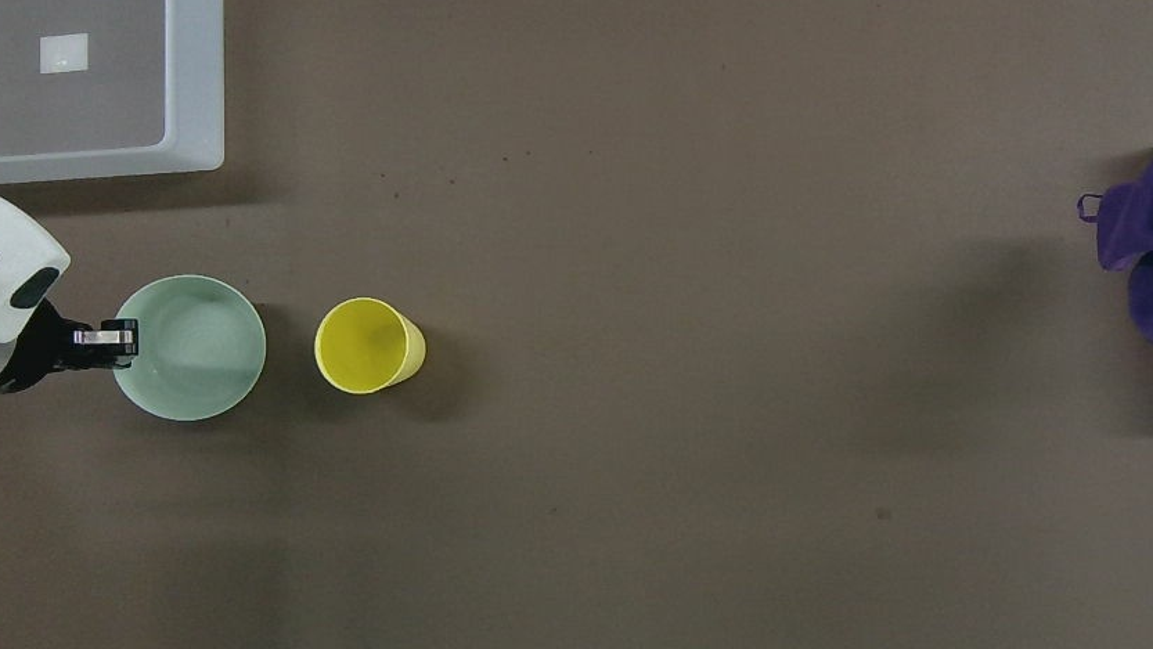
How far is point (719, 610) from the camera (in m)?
0.828
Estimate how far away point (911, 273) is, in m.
0.854
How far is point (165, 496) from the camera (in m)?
0.831
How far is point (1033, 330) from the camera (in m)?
0.851
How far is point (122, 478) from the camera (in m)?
0.834
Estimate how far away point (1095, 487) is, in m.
0.840
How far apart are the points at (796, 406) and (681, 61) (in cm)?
33.5
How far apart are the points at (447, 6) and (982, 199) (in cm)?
52.6
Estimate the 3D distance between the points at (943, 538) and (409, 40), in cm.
66.7
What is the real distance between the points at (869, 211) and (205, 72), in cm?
60.3
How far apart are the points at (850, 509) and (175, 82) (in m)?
0.675
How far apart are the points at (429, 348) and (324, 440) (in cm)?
12.4
